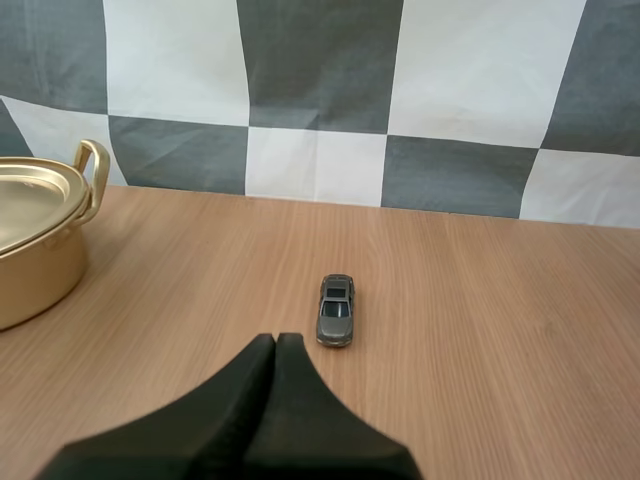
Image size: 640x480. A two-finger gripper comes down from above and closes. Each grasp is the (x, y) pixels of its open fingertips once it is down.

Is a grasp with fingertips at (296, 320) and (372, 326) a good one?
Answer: Yes

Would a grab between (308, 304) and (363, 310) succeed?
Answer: Yes

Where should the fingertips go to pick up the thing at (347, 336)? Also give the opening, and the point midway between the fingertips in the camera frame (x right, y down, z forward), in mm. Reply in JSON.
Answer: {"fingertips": [[304, 311], [366, 316]], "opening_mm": 47, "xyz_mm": [10, 53, 294]}

